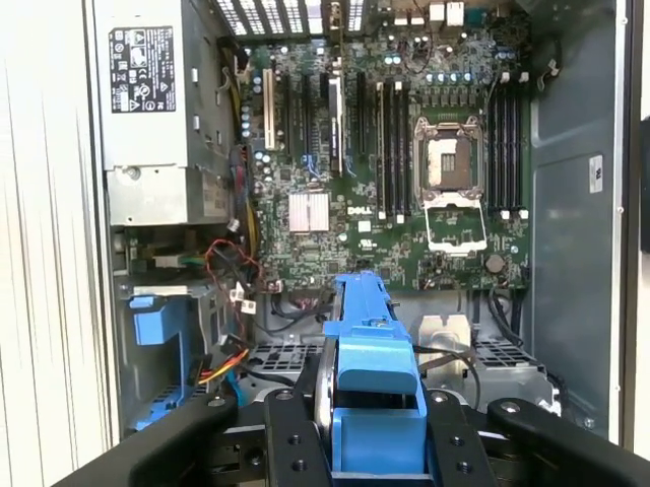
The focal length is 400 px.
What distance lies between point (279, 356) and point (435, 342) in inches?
6.55

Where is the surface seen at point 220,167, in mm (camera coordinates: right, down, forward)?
(-103, -81, 399)

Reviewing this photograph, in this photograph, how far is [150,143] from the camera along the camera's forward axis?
0.310 metres

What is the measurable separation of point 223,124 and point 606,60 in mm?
343

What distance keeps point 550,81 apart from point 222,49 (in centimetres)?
33.9

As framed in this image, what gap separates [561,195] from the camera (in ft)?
1.298

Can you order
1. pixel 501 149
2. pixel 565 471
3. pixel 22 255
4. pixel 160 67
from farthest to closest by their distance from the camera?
pixel 22 255, pixel 501 149, pixel 160 67, pixel 565 471

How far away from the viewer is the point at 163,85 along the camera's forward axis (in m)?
0.307

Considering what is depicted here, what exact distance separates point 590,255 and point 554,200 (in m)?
0.085

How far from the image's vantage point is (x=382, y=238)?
17.98 inches

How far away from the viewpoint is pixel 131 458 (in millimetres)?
84

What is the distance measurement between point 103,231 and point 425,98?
346 millimetres

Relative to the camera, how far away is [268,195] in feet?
1.500

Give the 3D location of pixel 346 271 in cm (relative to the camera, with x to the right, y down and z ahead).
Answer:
(2.6, 2.5, 46.0)

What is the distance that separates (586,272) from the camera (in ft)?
1.152

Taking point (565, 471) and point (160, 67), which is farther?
point (160, 67)

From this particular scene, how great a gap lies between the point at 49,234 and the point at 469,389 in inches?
20.02

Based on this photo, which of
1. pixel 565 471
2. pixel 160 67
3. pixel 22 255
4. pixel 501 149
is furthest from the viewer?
pixel 22 255

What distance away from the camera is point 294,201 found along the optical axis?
450 millimetres

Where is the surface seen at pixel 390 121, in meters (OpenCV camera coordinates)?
(0.073, -0.142, 0.445)

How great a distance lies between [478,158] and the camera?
17.63 inches

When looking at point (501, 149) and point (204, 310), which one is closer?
point (204, 310)
